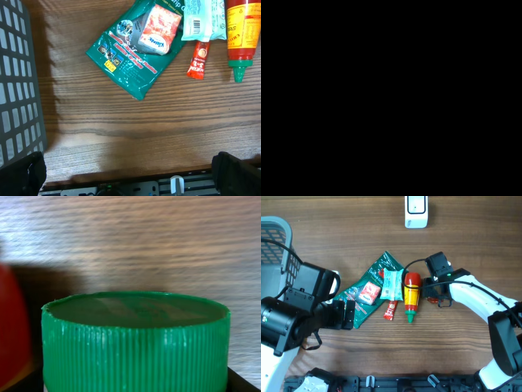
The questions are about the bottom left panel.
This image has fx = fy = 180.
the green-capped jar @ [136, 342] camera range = 46 millimeters
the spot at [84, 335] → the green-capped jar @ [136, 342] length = 15 millimeters
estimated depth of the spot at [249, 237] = 92 millimeters
